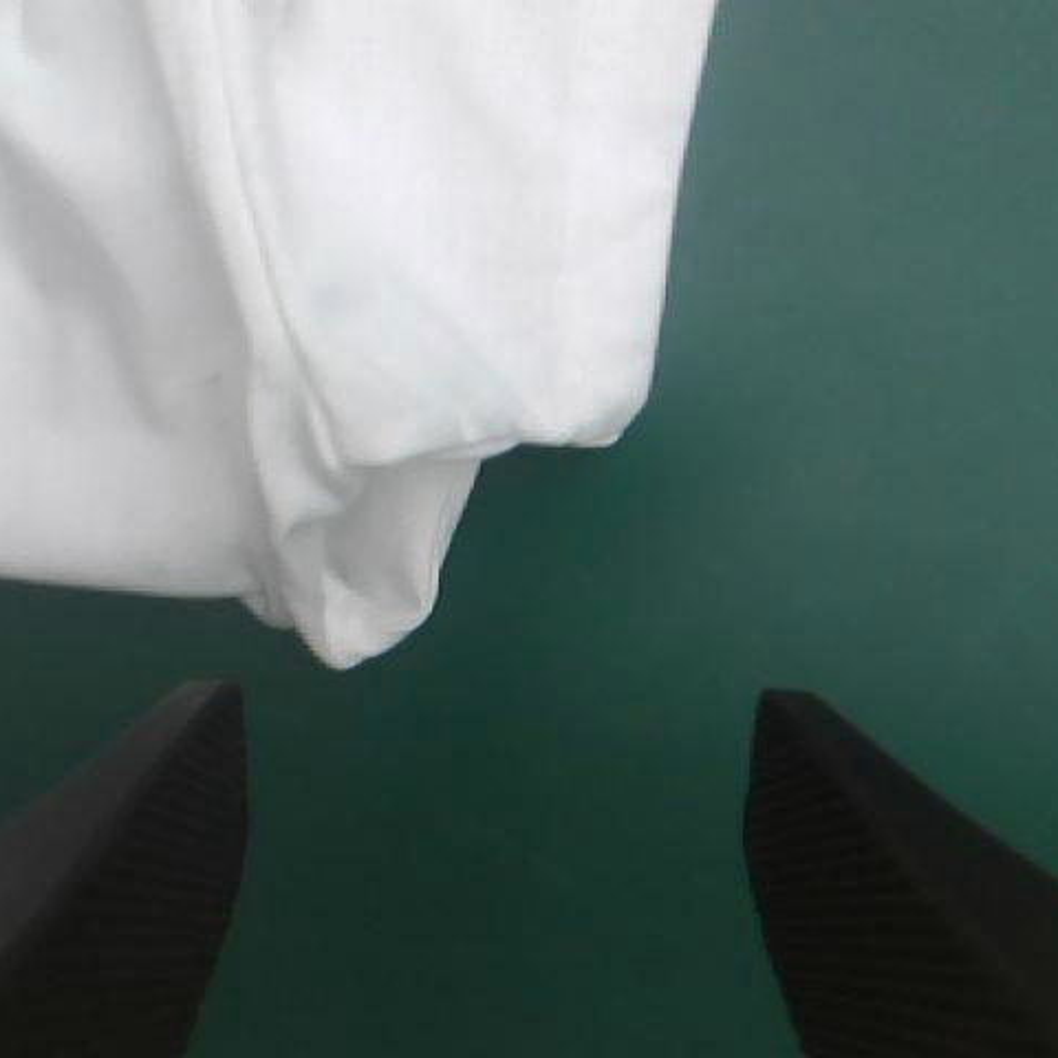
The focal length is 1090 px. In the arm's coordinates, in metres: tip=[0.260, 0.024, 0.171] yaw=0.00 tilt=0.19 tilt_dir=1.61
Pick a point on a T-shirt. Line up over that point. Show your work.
T-shirt: pixel (175, 296)
Going straight down, the gripper lands at: (494, 554)
Offset right in the image ≈ -0.061 m
Offset up in the image ≈ 0.049 m
Image right, in the arm's axes = (cos(yaw), sin(yaw)) = (cos(0.00), sin(0.00)) = (1.000, 0.000)
Image up, in the arm's axes = (-sin(yaw), cos(yaw)) = (0.000, 1.000)
Move = offset right × image right + offset up × image up = -0.061 × (1.000, 0.000) + 0.049 × (0.000, 1.000) = (-0.061, 0.049) m
Goal = tip + move = (0.260, 0.024) + (-0.061, 0.049) = (0.199, 0.073) m
Length of the move = √((-0.061)² + 0.049²) = 0.078 m
Lined up to begin with (within 0.02 m)? 0.078 ≥ 0.02, so no
